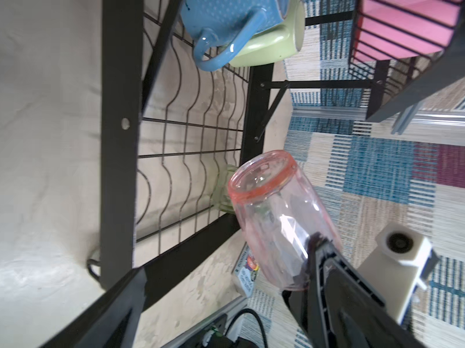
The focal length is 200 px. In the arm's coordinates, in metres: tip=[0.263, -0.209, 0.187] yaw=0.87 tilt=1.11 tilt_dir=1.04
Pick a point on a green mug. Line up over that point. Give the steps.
Green mug: pixel (278, 42)
Spot straight below the gripper: (61, 202)
Error right in the image ≈ 0.212 m
Error up in the image ≈ 0.145 m
Image right, in the arm's axes = (cos(yaw), sin(yaw)) = (cos(0.87), sin(0.87)) = (0.645, 0.764)
Image up, in the arm's axes = (-sin(yaw), cos(yaw)) = (-0.764, 0.645)
Move = error right × image right + error up × image up = 0.212 × (0.645, 0.764) + 0.145 × (-0.764, 0.645) = (0.026, 0.255) m
Goal = tip + move = (0.263, -0.209) + (0.026, 0.255) = (0.289, 0.046) m
Distance to move = √(0.026² + 0.255²) = 0.256 m
Lined up to begin with (within 0.02 m)? 0.256 ≥ 0.02, so no
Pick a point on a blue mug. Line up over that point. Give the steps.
Blue mug: pixel (220, 22)
Spot straight below the gripper: (61, 202)
Error right in the image ≈ 0.138 m
Error up in the image ≈ 0.151 m
Image right, in the arm's axes = (cos(yaw), sin(yaw)) = (cos(0.87), sin(0.87)) = (0.645, 0.764)
Image up, in the arm's axes = (-sin(yaw), cos(yaw)) = (-0.764, 0.645)
Move = error right × image right + error up × image up = 0.138 × (0.645, 0.764) + 0.151 × (-0.764, 0.645) = (-0.026, 0.203) m
Goal = tip + move = (0.263, -0.209) + (-0.026, 0.203) = (0.237, -0.006) m
Distance to move = √((-0.026)² + 0.203²) = 0.205 m
Lined up to begin with (within 0.02 m)? 0.205 ≥ 0.02, so no
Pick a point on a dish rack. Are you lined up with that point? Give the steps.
Dish rack: pixel (185, 120)
Spot straight below the gripper: (61, 202)
Error right in the image ≈ 0.135 m
Error up in the image ≈ 0.055 m
Image right, in the arm's axes = (cos(yaw), sin(yaw)) = (cos(0.87), sin(0.87)) = (0.645, 0.764)
Image up, in the arm's axes = (-sin(yaw), cos(yaw)) = (-0.764, 0.645)
Move = error right × image right + error up × image up = 0.135 × (0.645, 0.764) + 0.055 × (-0.764, 0.645) = (0.045, 0.139) m
Goal = tip + move = (0.263, -0.209) + (0.045, 0.139) = (0.308, -0.070) m
Distance to move = √(0.045² + 0.139²) = 0.146 m
Lined up (within 0.02 m)? 0.146 ≥ 0.02, so no
